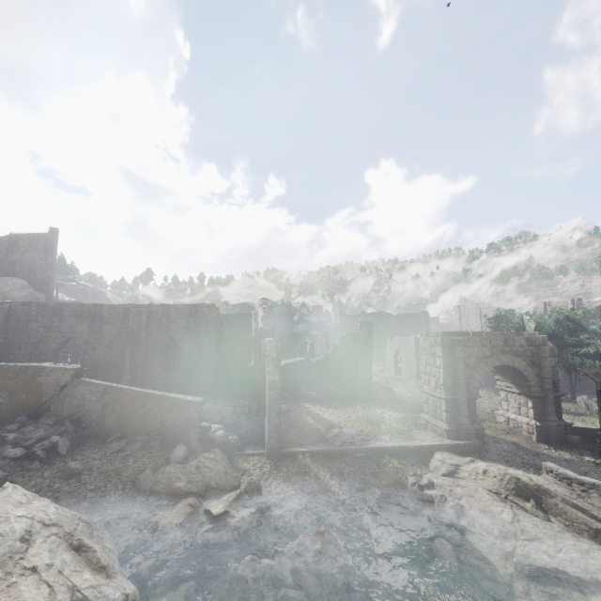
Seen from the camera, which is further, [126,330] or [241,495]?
[126,330]

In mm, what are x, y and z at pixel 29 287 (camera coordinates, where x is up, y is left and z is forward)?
(1887, 40317, 44719)

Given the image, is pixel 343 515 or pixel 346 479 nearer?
pixel 343 515

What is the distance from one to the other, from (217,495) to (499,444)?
15.5 m

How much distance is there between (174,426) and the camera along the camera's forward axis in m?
15.2

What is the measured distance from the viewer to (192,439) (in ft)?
48.5

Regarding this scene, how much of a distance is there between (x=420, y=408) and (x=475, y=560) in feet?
46.6

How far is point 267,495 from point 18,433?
11347mm

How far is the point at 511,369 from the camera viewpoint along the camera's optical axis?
740 inches

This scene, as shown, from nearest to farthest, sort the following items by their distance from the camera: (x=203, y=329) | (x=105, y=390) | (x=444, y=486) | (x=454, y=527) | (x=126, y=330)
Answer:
(x=454, y=527) → (x=444, y=486) → (x=105, y=390) → (x=126, y=330) → (x=203, y=329)

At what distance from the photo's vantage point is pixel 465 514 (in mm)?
11859

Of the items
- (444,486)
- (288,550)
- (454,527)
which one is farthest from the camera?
(444,486)

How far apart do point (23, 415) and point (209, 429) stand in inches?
340

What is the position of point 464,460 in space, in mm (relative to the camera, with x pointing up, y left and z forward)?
(-7971, -8158, 14961)

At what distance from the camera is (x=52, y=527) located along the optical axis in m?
7.78

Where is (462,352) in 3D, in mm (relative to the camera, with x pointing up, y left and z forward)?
(-3070, -9543, 17703)

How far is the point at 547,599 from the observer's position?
897cm

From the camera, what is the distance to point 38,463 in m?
12.3

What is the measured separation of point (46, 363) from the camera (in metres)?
15.3

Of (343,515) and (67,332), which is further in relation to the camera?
(67,332)

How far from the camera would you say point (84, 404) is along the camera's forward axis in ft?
48.5

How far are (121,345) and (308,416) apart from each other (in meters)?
16.2

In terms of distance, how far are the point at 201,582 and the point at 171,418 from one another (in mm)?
7462
